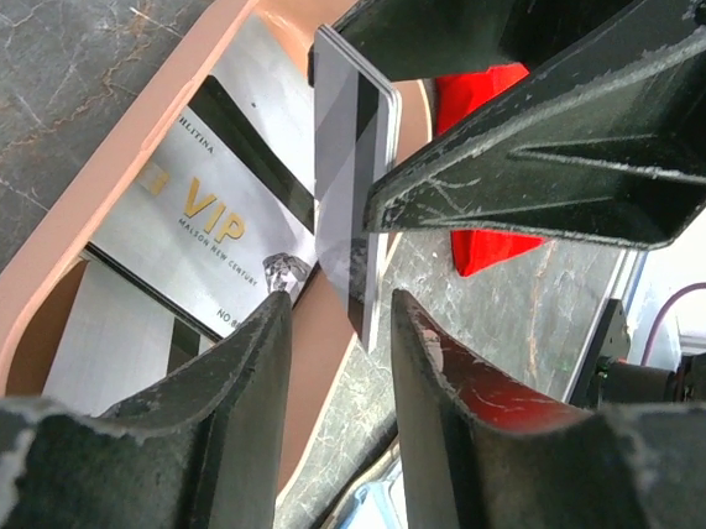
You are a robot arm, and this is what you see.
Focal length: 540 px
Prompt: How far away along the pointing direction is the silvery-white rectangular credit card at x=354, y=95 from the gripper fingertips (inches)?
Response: 1.1 inches

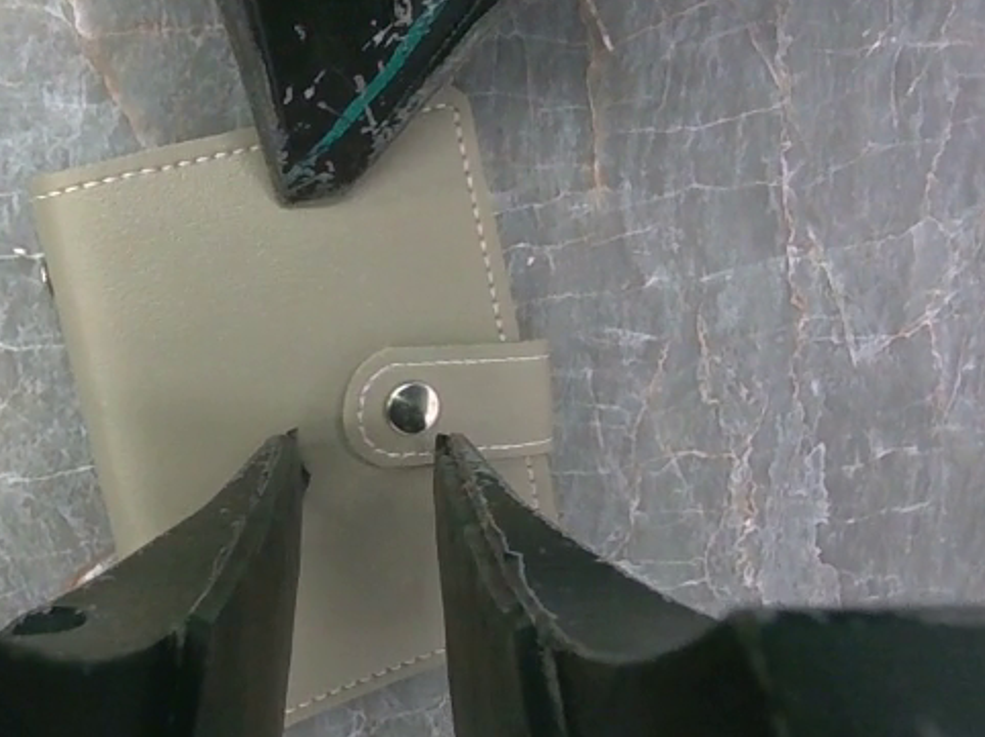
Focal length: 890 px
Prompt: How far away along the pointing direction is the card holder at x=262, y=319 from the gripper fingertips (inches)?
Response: 0.8 inches

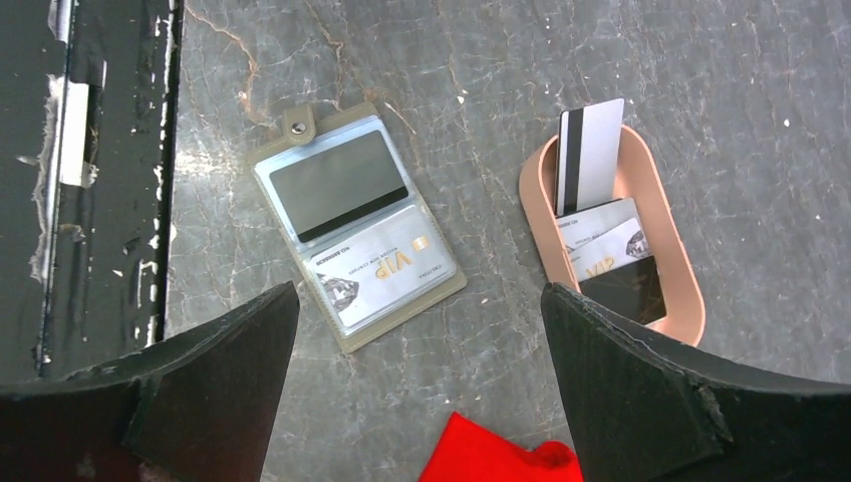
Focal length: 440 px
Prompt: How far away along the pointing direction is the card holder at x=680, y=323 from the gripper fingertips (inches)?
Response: 3.5 inches

